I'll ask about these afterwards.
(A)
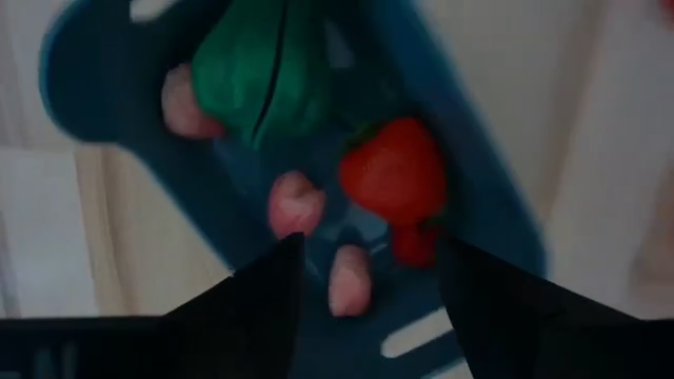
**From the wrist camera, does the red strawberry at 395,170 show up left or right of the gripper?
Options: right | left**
right

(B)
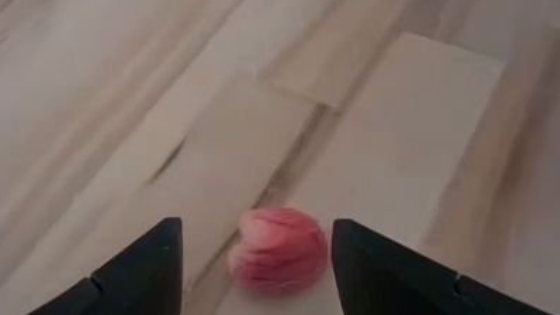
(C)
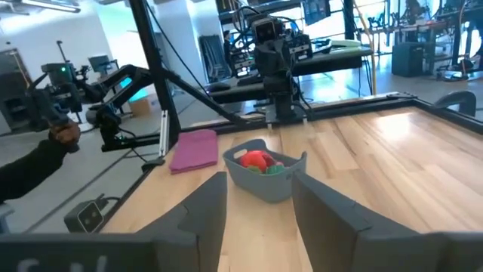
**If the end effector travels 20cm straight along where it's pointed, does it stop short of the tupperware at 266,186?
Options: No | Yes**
Yes

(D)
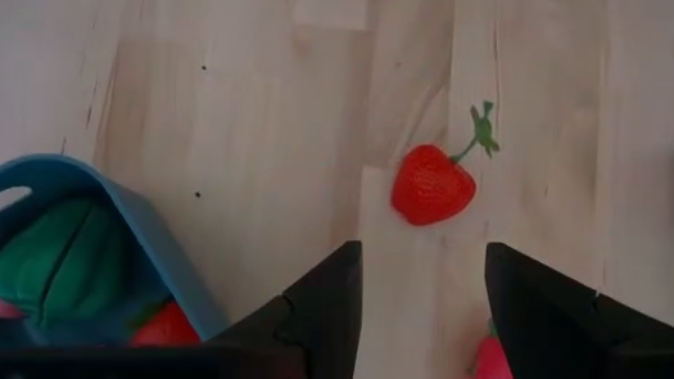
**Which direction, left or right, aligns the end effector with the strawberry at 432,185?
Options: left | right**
right

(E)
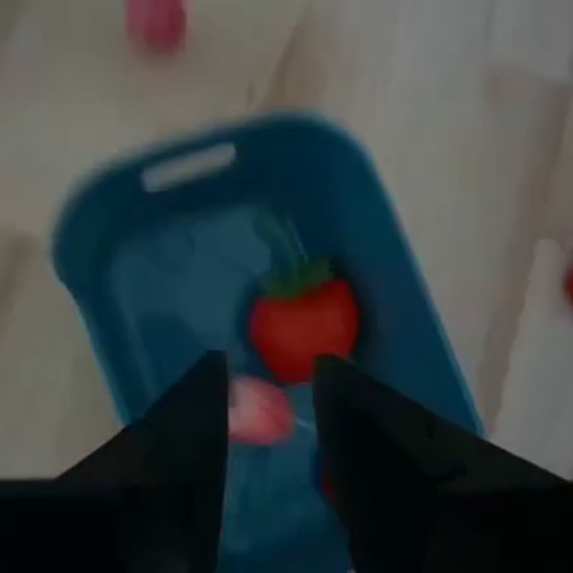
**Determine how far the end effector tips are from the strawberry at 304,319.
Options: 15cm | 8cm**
8cm

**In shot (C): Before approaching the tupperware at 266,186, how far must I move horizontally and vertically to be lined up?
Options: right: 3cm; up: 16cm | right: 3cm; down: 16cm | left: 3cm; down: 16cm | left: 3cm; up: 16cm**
right: 3cm; down: 16cm

